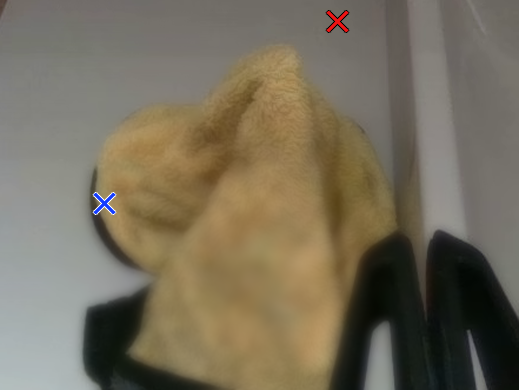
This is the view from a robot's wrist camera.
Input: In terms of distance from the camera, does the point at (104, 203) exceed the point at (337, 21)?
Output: No
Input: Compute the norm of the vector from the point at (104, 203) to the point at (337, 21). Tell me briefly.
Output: Between the point at (104, 203) and the point at (337, 21), the distance is 19.6 cm.
